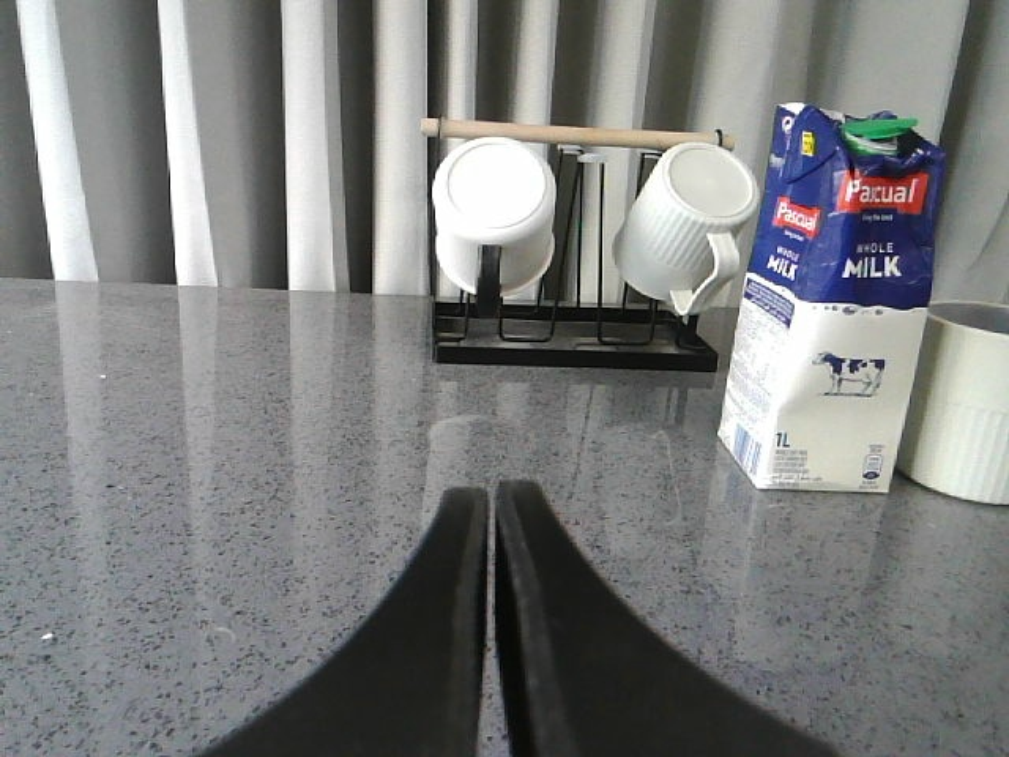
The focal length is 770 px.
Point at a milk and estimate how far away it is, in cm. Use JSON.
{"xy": [833, 300], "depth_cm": 39.1}
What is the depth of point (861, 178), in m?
0.376
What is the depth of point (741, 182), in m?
0.552
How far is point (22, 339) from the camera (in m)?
0.600
